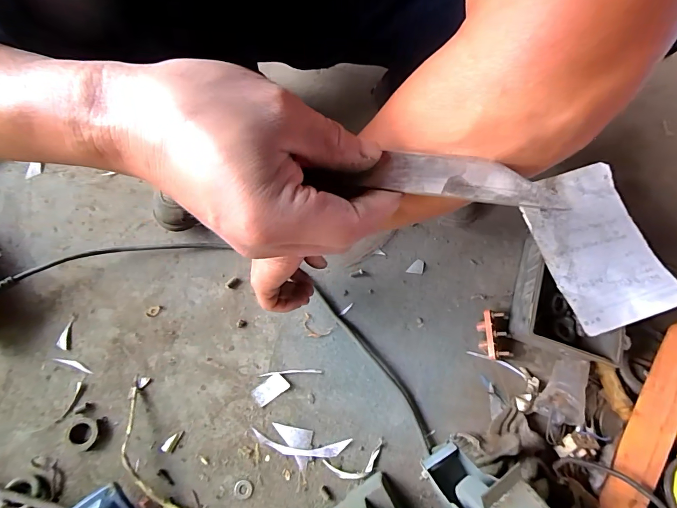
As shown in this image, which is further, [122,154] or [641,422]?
[641,422]

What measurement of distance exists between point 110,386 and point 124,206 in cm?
25.1

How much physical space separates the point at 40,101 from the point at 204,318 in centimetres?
37.8

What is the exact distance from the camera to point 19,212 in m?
0.526

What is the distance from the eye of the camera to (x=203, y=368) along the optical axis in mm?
478

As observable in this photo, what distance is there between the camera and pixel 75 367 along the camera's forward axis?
470 mm

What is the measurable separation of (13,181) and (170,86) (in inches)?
22.74

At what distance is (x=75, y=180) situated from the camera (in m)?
0.544

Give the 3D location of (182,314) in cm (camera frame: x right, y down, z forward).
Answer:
(-21.4, 8.3, 49.7)

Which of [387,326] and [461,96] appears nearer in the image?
[461,96]

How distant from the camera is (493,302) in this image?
0.527m

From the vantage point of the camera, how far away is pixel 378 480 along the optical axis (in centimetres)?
43.8

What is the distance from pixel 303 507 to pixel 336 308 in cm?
24.2

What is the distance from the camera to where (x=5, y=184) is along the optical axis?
538mm

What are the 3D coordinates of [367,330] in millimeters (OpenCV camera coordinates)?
(41, 106, 504)

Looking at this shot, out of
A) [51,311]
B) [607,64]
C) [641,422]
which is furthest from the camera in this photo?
[51,311]

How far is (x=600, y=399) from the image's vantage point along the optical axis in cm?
49.3

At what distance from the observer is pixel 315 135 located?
0.542ft

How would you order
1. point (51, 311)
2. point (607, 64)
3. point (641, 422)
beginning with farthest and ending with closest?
point (51, 311)
point (641, 422)
point (607, 64)

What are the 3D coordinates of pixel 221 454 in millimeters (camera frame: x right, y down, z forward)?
(-144, 247, 448)

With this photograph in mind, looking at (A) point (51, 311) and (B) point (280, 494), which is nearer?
(B) point (280, 494)

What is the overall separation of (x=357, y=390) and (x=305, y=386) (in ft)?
0.228
